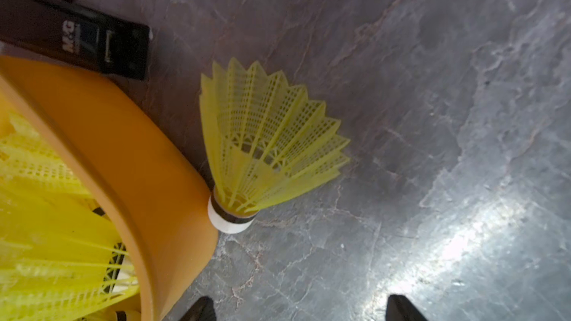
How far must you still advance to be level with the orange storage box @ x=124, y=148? I'd say 1.7 inches.
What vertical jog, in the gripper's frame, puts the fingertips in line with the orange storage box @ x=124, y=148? Approximately 1.7 inches up.
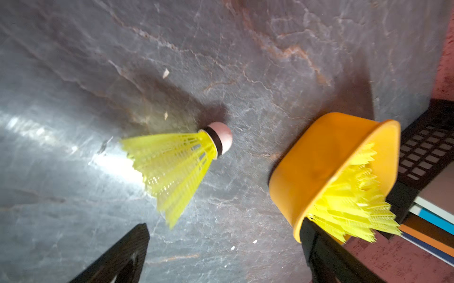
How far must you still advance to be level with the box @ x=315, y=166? I'd say 3.0 inches.
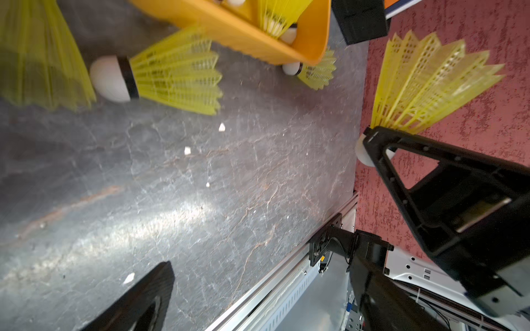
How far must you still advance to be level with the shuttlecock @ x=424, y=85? I'd say 2.3 inches.
